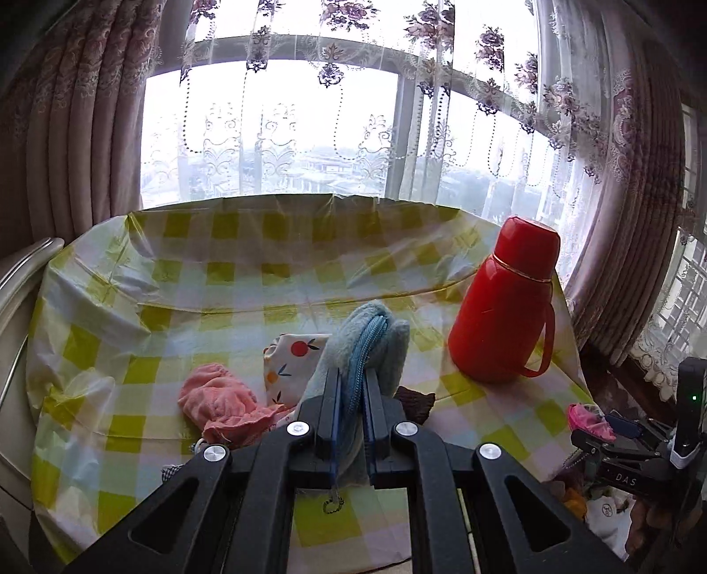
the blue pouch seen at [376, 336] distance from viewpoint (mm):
116
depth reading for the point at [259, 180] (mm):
584
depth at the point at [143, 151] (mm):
409
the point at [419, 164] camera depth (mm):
661
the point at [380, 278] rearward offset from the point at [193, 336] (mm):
176
